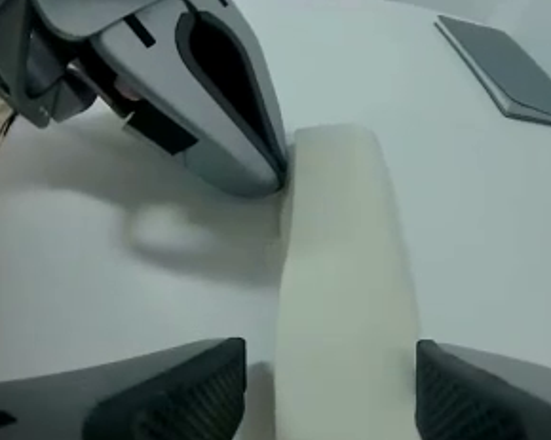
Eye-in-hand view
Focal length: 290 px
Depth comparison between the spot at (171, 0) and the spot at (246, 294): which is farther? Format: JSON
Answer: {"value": "spot at (246, 294)"}
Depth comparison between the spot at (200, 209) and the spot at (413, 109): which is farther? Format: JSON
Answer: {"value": "spot at (413, 109)"}
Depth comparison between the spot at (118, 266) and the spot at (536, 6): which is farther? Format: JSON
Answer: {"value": "spot at (536, 6)"}
